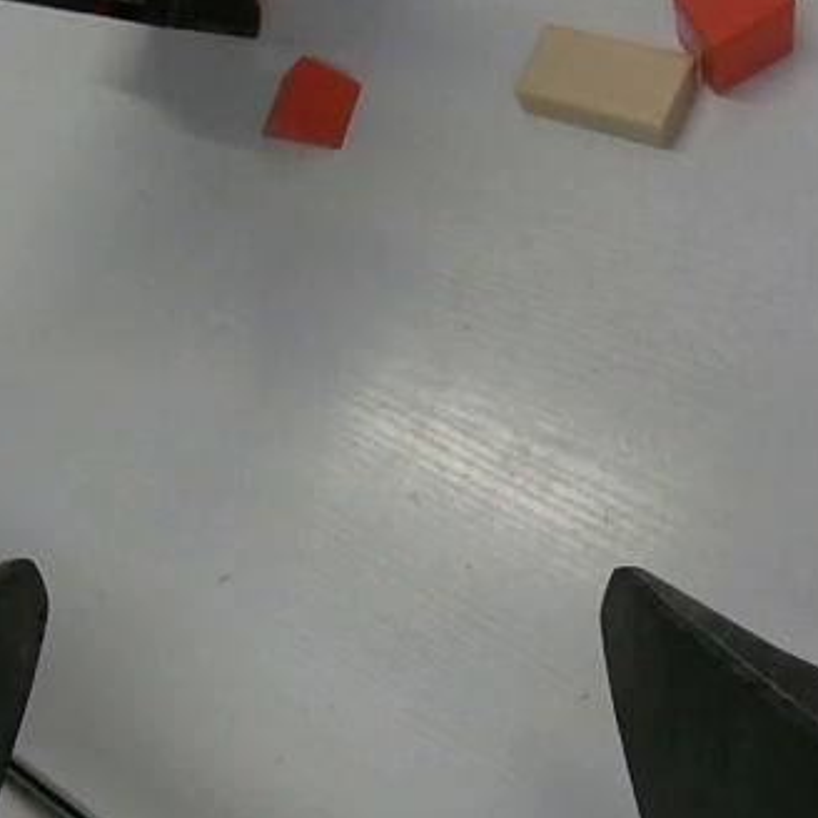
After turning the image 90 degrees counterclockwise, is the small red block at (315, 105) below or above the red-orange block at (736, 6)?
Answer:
Below
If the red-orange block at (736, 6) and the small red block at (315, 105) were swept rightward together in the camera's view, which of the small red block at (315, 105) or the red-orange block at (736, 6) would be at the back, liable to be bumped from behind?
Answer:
The small red block
